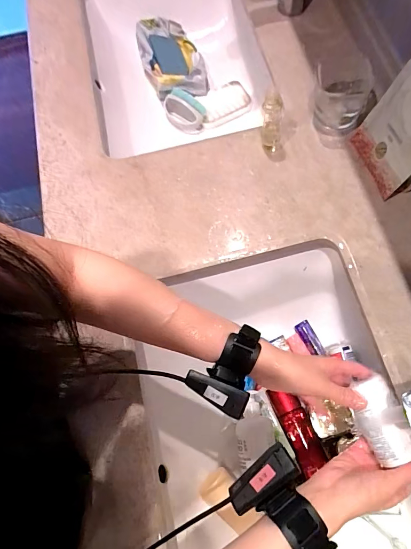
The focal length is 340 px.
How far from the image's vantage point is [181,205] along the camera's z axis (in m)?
0.550

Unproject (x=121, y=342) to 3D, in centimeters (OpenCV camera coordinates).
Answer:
(-10.7, 9.4, 46.0)

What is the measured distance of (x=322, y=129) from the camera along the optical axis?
0.575 meters

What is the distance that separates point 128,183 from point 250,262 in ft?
0.767

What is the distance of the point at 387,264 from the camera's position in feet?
1.505

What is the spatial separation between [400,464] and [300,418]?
0.213 m

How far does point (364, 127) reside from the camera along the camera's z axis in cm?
53.3

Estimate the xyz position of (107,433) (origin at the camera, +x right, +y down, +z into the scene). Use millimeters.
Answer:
(-119, 200, 419)

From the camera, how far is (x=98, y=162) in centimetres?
62.1

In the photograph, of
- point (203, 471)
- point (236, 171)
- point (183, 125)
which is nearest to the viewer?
point (203, 471)

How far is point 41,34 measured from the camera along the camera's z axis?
81.7 centimetres

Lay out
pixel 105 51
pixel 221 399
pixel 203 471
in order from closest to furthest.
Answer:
pixel 221 399 < pixel 203 471 < pixel 105 51

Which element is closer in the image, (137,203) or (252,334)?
(252,334)

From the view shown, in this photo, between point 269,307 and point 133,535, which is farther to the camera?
point 269,307

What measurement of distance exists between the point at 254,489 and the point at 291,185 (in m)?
0.429

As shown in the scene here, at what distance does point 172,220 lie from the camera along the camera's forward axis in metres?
0.538

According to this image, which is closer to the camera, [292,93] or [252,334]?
[252,334]

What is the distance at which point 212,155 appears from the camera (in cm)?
58.9

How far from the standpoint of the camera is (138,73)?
96.4 centimetres

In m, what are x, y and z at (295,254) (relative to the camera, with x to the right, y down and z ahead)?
(0.149, -0.030, 0.543)

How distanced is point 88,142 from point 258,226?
0.338 meters

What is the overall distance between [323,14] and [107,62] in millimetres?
538

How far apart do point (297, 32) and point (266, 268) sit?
464mm
